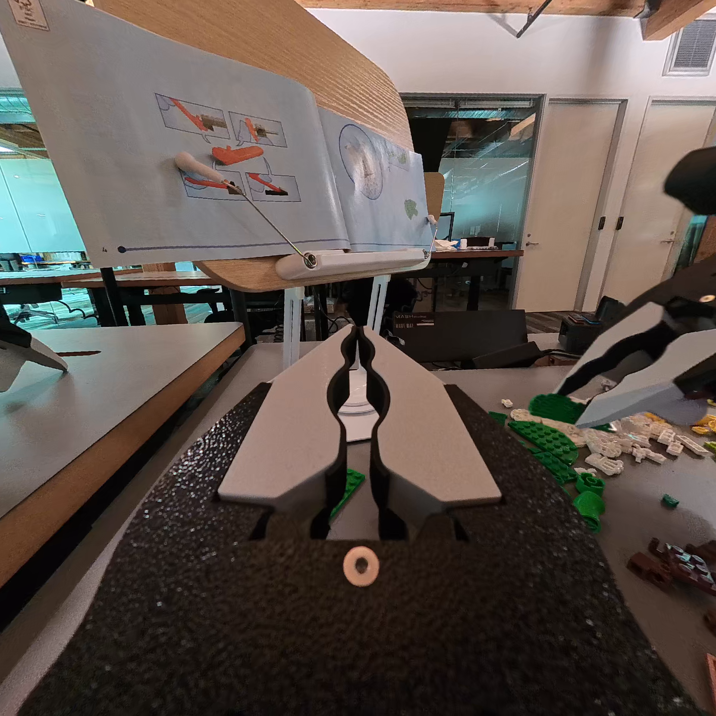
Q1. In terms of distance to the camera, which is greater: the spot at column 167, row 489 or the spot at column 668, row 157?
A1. the spot at column 668, row 157

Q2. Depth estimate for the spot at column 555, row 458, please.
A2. 25.5 centimetres

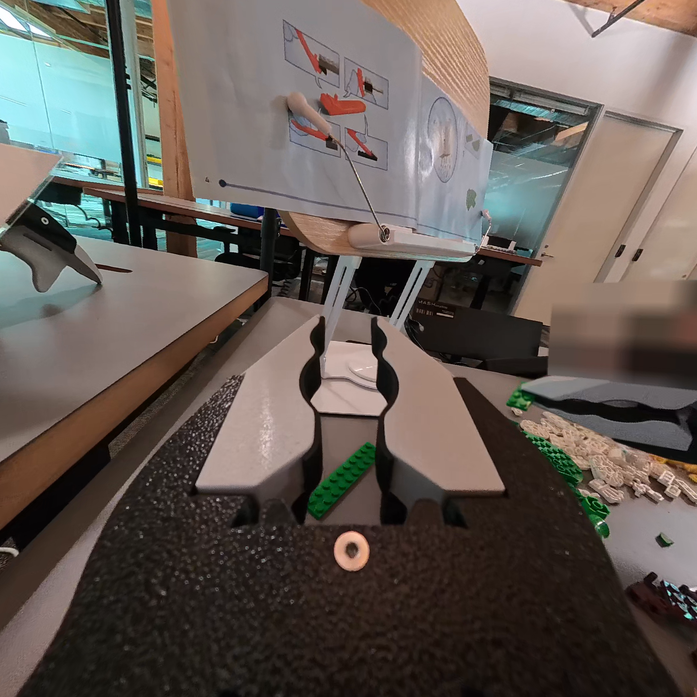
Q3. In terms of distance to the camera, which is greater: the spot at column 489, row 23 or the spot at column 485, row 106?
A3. the spot at column 489, row 23

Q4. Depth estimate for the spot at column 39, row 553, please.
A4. 14.0 centimetres

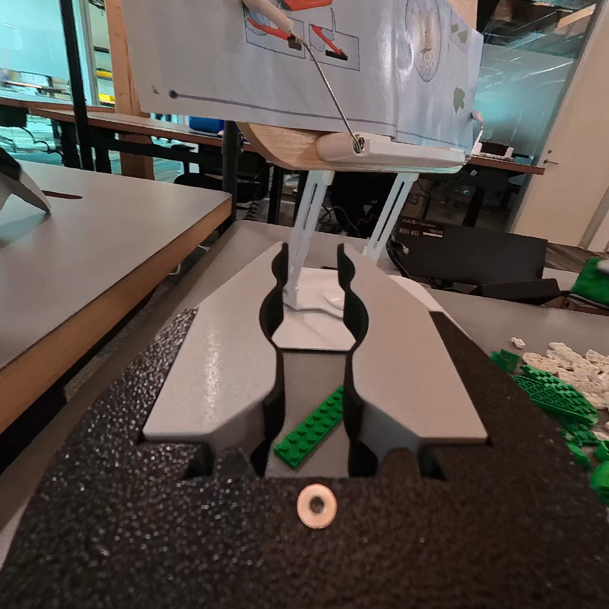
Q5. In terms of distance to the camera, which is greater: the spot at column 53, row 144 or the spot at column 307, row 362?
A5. the spot at column 53, row 144

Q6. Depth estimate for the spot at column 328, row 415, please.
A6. 22.3 centimetres

